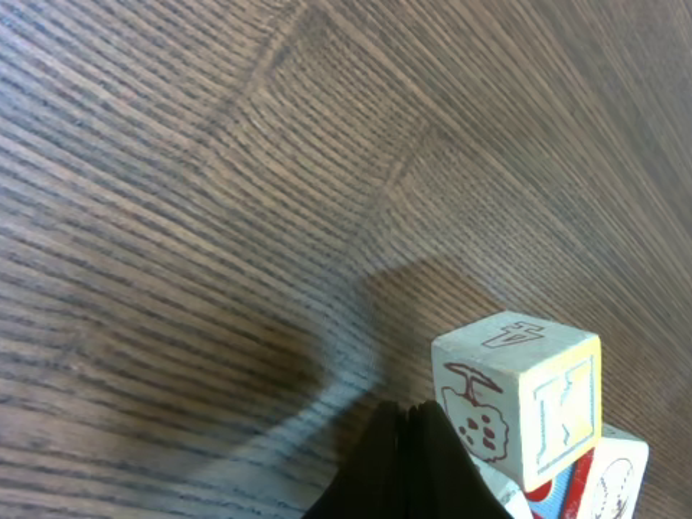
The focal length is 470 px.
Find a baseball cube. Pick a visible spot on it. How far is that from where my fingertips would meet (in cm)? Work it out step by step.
Where the fingertips would meet: pixel (409, 426), depth ≈ 9.5 cm
Baseball cube: pixel (518, 361), depth ≈ 10.2 cm
Ahead = object depth - fingertip depth = 10.2 - 9.5 = 0.7 cm
Right of the fingertips ≈ 2.4 cm
Down from the fingertips ≈ -1.2 cm
Distance = √(ahead² + right² + down²) = √(0.7² + 2.4² + (-1.2)²) = 2.8 cm
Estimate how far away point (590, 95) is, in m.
0.150
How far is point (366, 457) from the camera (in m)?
0.069
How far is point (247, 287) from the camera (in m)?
0.092
